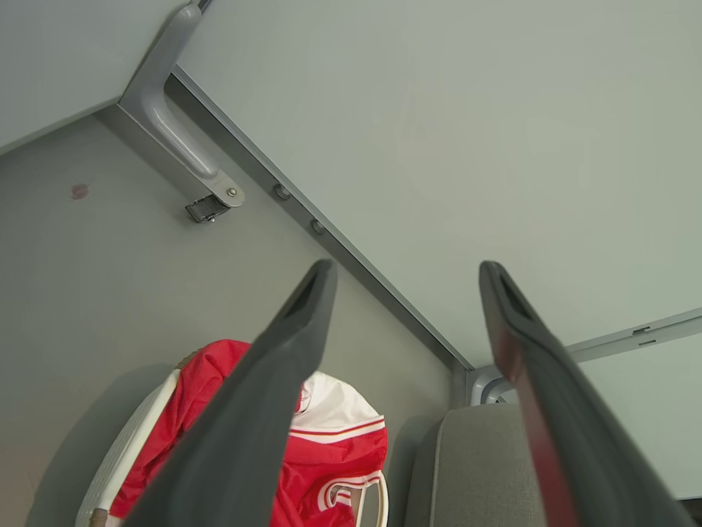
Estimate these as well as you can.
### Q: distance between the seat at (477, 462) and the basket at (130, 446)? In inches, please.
It comes to 19.4 inches.

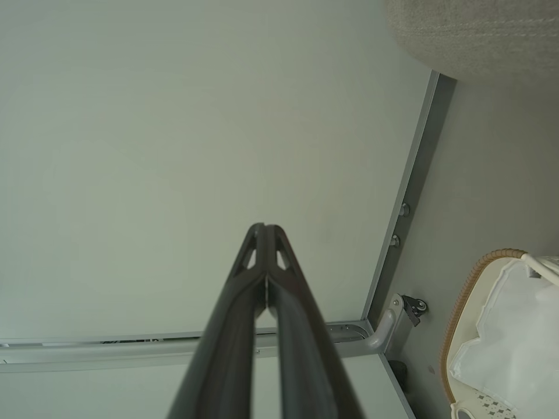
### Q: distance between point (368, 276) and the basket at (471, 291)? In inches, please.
It comes to 17.1 inches.

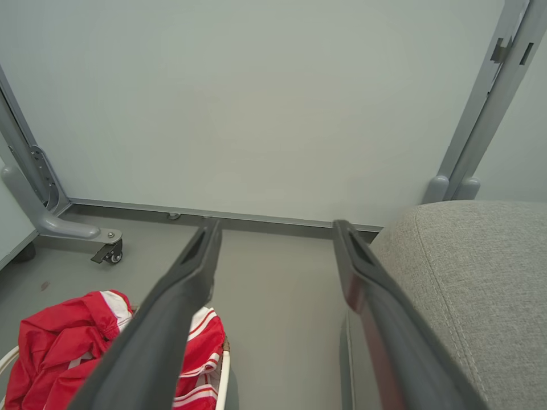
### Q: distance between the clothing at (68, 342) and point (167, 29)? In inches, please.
It comes to 20.5 inches.

